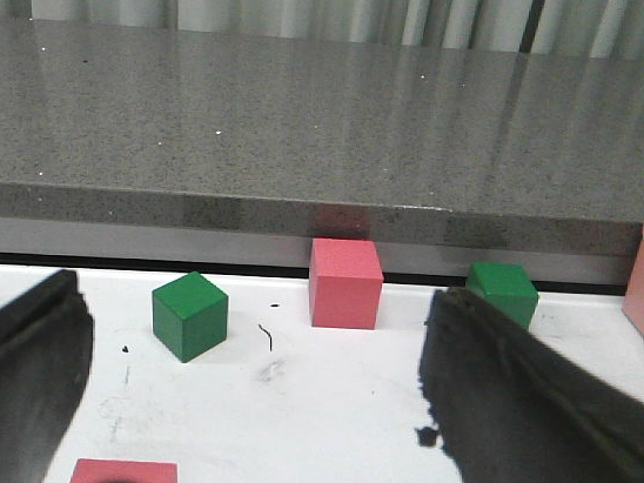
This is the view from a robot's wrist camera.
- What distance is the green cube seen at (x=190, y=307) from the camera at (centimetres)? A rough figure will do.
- 49cm
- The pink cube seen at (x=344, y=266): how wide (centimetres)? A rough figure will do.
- 6cm
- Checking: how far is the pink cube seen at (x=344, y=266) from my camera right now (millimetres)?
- 533mm
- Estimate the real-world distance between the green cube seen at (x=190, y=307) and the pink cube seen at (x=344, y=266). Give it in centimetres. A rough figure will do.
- 15cm
